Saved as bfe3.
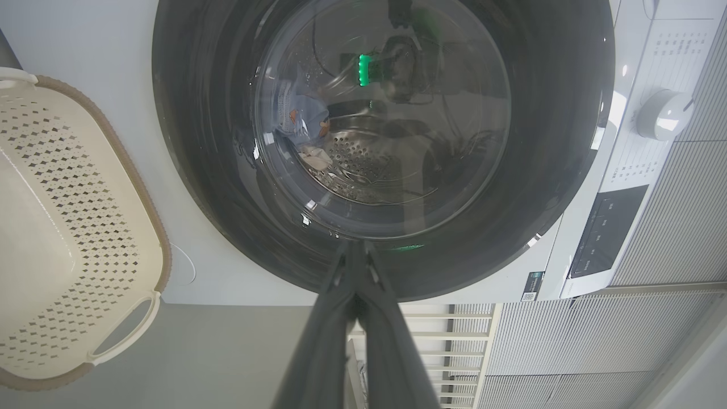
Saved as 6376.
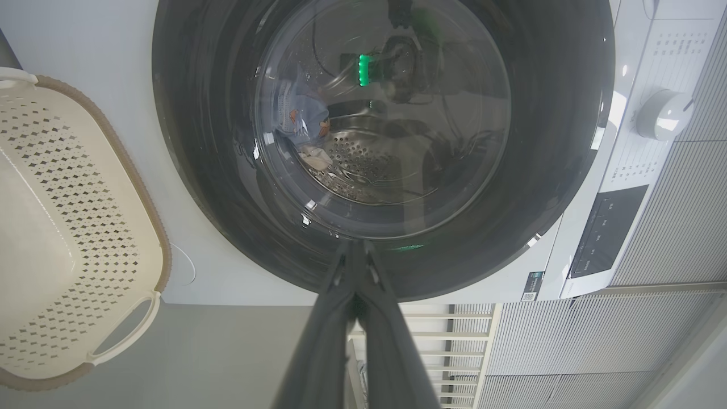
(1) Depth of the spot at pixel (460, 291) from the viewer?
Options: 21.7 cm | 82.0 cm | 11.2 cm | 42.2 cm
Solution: 42.2 cm
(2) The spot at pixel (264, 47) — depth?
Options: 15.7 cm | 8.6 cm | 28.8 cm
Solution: 28.8 cm
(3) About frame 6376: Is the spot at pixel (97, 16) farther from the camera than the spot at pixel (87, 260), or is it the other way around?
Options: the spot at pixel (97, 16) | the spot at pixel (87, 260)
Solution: the spot at pixel (87, 260)
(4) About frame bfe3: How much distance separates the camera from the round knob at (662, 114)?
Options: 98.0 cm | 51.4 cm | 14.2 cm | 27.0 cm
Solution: 27.0 cm
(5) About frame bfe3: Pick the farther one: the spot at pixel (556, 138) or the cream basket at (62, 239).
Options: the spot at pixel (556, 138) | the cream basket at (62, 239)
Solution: the cream basket at (62, 239)
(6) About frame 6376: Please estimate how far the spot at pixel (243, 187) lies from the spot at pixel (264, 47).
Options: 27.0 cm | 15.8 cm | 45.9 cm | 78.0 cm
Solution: 15.8 cm
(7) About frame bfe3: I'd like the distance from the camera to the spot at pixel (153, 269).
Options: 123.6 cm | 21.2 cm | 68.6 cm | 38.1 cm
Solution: 38.1 cm
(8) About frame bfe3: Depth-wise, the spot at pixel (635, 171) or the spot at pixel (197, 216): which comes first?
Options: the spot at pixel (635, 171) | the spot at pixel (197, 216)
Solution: the spot at pixel (635, 171)
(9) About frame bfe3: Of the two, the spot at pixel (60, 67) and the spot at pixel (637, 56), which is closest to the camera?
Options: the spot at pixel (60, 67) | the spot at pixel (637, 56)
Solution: the spot at pixel (637, 56)
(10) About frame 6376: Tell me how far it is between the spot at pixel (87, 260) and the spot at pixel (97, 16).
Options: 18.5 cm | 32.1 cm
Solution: 32.1 cm
